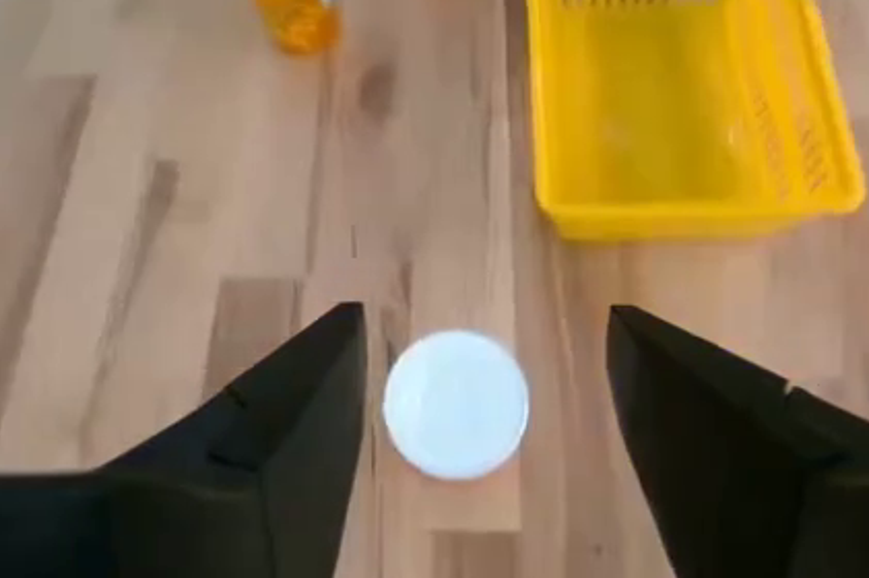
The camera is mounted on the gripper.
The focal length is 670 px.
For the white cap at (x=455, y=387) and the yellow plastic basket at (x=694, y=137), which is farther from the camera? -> the yellow plastic basket
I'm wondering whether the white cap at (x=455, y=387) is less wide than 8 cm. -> yes
